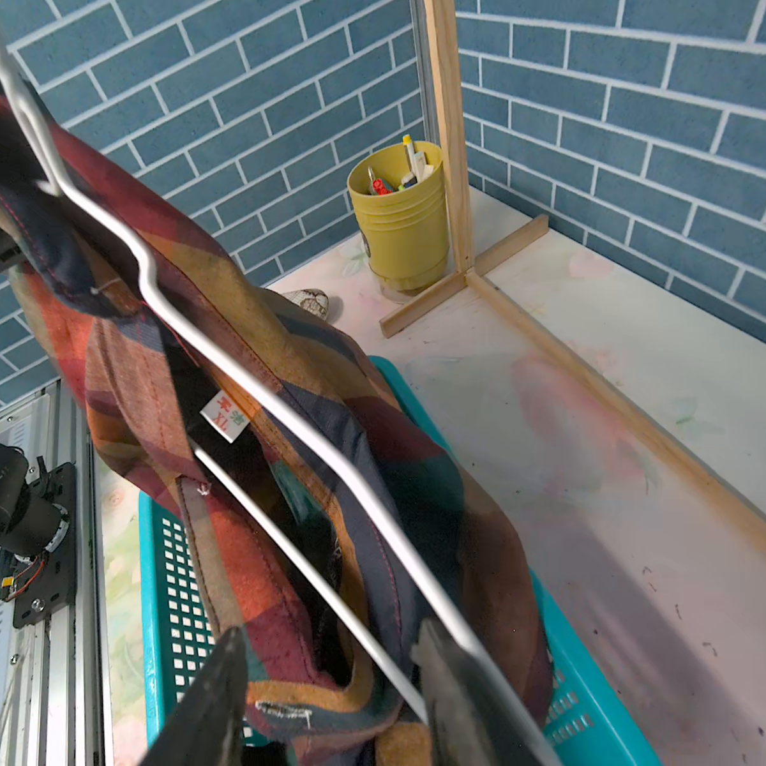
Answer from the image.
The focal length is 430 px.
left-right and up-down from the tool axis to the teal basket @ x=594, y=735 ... right: 14 cm; down: 17 cm
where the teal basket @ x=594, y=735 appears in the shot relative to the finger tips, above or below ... below
